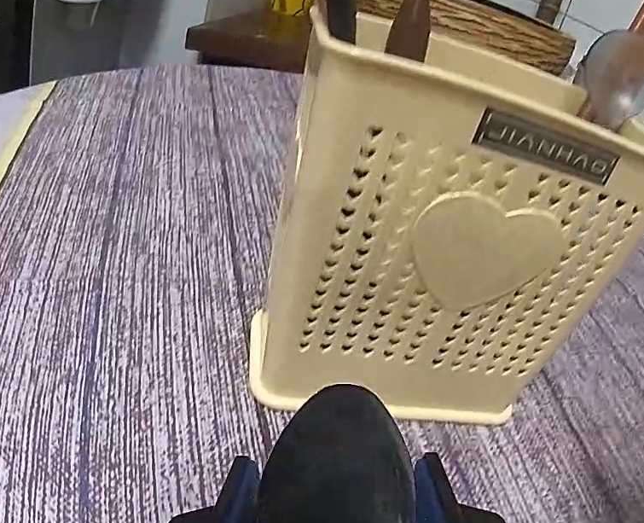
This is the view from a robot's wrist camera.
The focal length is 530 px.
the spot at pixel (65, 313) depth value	23.4 centimeters
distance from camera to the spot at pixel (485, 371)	21.8 centimeters
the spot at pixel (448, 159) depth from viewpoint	15.1 centimeters
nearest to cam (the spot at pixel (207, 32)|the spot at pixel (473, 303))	the spot at pixel (473, 303)
